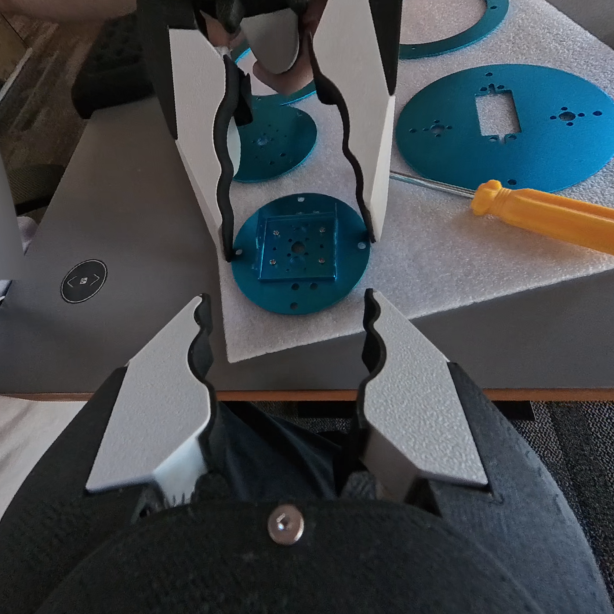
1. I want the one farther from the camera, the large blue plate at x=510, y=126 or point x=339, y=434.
Point x=339, y=434
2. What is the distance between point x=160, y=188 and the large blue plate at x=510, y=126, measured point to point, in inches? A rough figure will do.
10 in
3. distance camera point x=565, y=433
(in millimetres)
715 mm
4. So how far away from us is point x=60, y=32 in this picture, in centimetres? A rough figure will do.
239 cm
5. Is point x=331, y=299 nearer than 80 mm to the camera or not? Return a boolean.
False
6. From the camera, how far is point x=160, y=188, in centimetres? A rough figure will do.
23 cm
